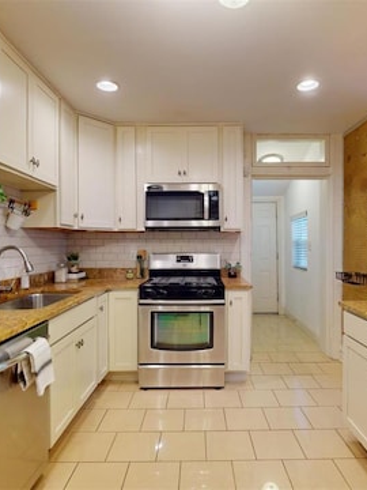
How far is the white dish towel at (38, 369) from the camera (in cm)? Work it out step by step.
Opposite edges: (37, 337), (41, 395)
True size ≈ 26.7 cm
Apparent size = √((41 - 37)² + (395 - 337)²) = 58 px
Focal length ≈ 330 px
Depth = focal length × true size / apparent size = 330 × 26.7 / 58 = 151.9 cm
